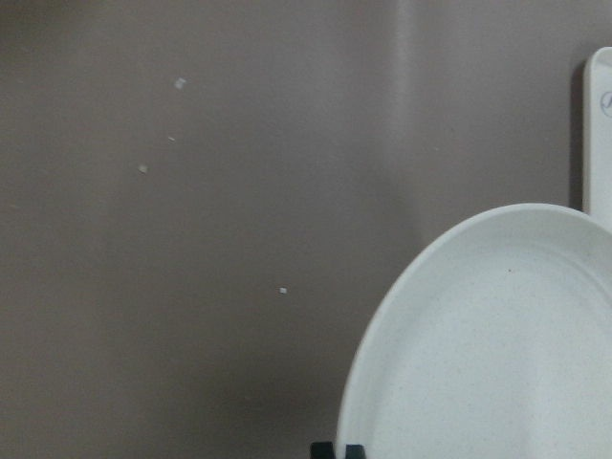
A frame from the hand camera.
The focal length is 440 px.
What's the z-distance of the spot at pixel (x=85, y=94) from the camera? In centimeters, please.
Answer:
The depth of the spot at pixel (x=85, y=94) is 25.7cm.
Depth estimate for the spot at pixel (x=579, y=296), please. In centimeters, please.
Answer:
From the lens, the spot at pixel (x=579, y=296) is about 21.8cm away.
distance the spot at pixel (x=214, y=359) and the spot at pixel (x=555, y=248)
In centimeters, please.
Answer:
In the real scene, the spot at pixel (x=214, y=359) and the spot at pixel (x=555, y=248) are separated by 19.0cm, point to point.
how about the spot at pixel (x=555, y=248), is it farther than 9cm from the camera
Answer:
Yep.
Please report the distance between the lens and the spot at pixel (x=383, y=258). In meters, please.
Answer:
The distance from the camera to the spot at pixel (x=383, y=258) is 0.307m.
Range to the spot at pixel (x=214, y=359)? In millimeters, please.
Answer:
The depth of the spot at pixel (x=214, y=359) is 259mm.
